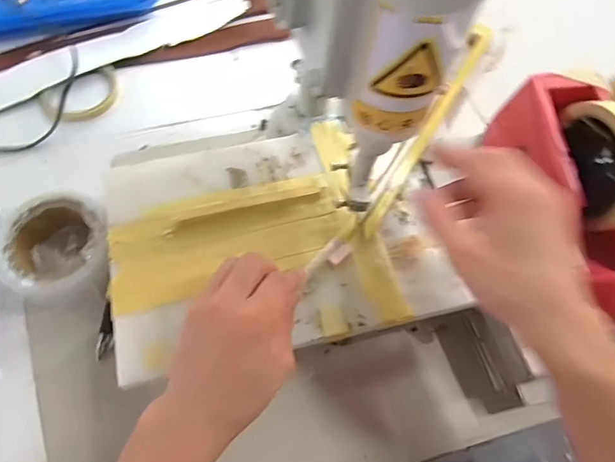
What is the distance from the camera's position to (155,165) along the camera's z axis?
1.429 ft

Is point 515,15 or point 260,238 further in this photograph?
point 515,15

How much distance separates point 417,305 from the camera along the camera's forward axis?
1.335 feet

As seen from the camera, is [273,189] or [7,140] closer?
[273,189]

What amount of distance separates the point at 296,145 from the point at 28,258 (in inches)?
10.79

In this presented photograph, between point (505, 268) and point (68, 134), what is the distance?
463 millimetres

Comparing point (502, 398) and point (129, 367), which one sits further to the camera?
point (502, 398)

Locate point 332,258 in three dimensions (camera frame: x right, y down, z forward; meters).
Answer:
(0.019, 0.021, 0.407)

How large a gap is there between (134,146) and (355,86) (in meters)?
0.334

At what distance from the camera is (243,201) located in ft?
1.406

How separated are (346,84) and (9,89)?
454 millimetres

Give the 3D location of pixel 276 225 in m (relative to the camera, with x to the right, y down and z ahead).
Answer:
(-0.030, -0.006, 0.422)

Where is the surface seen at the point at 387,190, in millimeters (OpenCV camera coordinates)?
(70, -38, 432)

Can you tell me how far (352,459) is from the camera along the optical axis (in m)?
0.403

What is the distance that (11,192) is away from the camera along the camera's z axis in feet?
1.547

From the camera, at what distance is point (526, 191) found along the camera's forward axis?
0.305 m

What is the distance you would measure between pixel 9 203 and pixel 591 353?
1.686 feet

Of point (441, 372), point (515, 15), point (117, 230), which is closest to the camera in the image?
point (117, 230)

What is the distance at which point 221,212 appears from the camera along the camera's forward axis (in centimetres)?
42.0

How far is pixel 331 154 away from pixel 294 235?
9.0cm

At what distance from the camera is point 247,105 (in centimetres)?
55.7

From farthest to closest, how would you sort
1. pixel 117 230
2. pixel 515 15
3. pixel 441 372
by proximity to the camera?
1. pixel 515 15
2. pixel 441 372
3. pixel 117 230

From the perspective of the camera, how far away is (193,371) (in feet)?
1.043
